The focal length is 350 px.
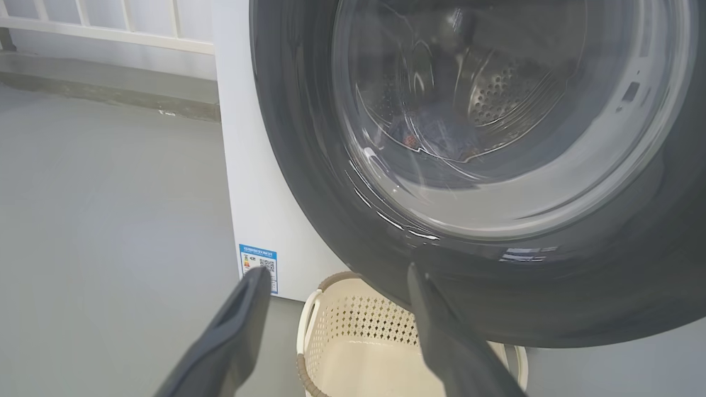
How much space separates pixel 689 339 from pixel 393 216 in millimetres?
708

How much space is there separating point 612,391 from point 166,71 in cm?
152.2

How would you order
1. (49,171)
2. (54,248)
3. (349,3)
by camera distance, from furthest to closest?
(49,171) → (54,248) → (349,3)

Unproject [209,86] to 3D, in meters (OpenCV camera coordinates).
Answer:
(-0.495, -0.384, 1.195)

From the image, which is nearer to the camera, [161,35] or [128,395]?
[128,395]

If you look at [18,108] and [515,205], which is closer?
[515,205]

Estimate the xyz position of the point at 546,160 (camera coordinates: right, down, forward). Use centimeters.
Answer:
(23.7, -4.6, 42.5)

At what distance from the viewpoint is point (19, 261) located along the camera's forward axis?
25.02 inches

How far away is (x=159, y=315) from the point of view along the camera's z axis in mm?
574

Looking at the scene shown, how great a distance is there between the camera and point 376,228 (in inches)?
17.30

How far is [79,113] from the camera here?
48.07 inches

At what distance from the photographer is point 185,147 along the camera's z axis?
1.06 m

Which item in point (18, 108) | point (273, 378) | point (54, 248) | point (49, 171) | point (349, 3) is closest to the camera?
point (349, 3)

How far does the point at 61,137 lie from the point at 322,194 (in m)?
1.08

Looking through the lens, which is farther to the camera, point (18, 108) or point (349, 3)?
point (18, 108)

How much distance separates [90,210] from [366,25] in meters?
0.77

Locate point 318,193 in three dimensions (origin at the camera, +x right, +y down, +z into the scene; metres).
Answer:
(-0.045, -0.006, 0.448)

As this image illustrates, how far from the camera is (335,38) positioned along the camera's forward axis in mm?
382

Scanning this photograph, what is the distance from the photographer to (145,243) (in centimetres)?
71.9

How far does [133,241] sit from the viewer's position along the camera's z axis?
0.72 metres

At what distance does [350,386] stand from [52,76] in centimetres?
140.7

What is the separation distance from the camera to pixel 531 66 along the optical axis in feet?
1.21

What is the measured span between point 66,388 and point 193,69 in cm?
105.3
